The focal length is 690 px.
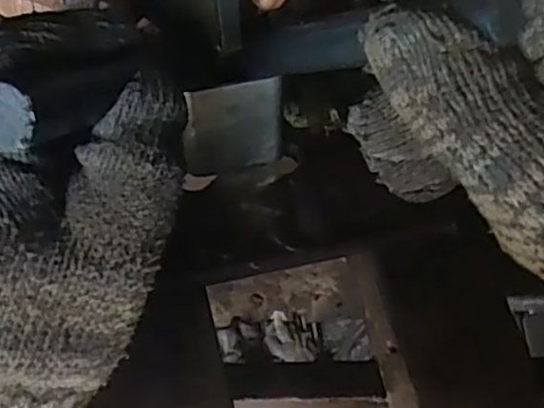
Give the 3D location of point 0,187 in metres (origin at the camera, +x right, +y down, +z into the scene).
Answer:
(-0.070, -0.004, 0.174)

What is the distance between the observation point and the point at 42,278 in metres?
0.180

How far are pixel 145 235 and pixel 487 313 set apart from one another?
0.489ft

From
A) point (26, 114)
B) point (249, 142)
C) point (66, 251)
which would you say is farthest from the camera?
point (249, 142)

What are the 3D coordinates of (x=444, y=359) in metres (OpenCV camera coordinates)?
(0.066, 0.059, 0.264)

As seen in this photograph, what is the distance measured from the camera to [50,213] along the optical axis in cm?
18.7

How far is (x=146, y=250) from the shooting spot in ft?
0.643

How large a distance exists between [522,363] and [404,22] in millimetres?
150

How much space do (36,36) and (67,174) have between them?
0.126ft

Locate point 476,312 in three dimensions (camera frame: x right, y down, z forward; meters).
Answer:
(0.081, 0.043, 0.275)

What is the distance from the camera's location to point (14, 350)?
18.0 centimetres

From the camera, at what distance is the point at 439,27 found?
17.8cm

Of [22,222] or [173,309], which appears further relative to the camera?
[173,309]

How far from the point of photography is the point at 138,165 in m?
0.190

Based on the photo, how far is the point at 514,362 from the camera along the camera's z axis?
264 mm

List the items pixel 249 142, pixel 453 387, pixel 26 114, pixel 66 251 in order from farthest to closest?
pixel 249 142
pixel 453 387
pixel 66 251
pixel 26 114

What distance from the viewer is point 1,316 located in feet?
0.580

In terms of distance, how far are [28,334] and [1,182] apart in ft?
0.135

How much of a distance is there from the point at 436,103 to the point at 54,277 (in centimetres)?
11.0

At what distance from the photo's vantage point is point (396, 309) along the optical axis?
274mm

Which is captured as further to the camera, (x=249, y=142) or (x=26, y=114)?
(x=249, y=142)

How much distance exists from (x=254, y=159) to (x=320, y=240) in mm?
94

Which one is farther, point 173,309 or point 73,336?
point 173,309
